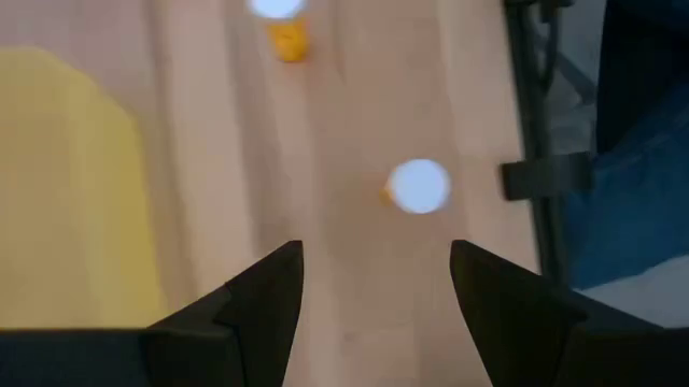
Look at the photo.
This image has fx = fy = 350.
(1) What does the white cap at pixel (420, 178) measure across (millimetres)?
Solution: About 29 mm, judging by the image.
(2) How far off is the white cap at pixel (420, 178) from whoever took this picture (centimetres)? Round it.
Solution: 17 cm or so.
